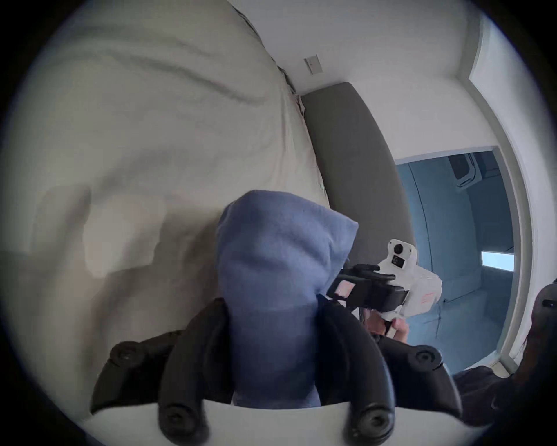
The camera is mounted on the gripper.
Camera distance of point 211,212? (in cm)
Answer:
Estimated at 15.0 cm.
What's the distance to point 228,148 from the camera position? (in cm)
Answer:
It's about 18.9 cm away.
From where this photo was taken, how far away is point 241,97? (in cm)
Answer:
Roughly 24.4 cm.
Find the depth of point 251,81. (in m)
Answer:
Approximately 0.304 m.
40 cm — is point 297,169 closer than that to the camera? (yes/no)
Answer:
no
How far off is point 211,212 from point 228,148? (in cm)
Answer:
Just about 9.3 cm.
